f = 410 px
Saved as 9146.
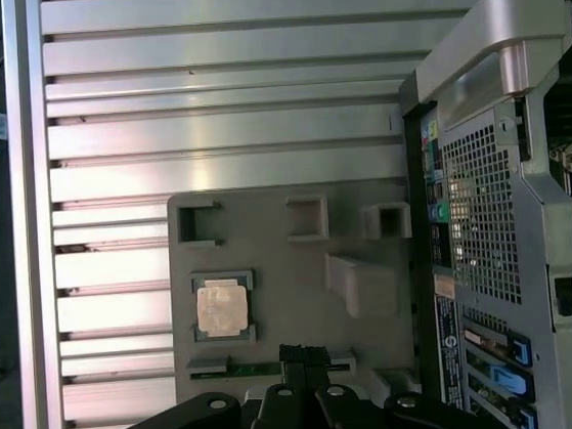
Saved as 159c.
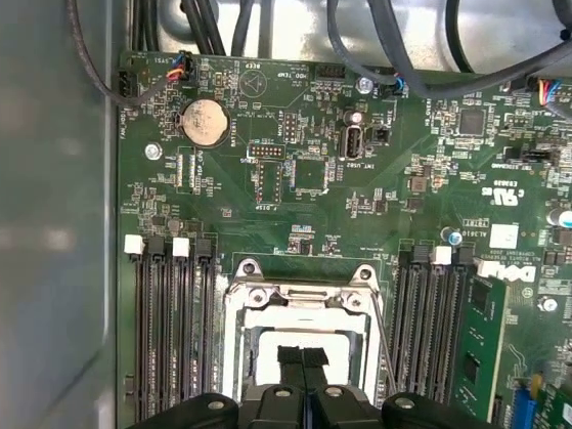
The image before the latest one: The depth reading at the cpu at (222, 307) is 35.0 cm.
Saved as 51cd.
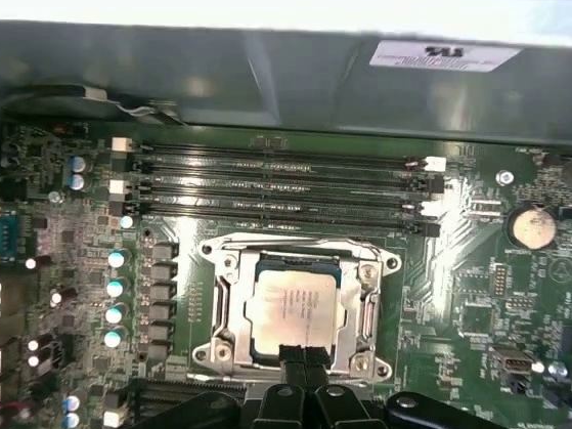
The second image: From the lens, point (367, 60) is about 19.7 cm away.
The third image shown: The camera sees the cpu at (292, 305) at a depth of 20.3 cm.
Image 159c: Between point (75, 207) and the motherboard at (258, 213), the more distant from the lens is the motherboard at (258, 213).
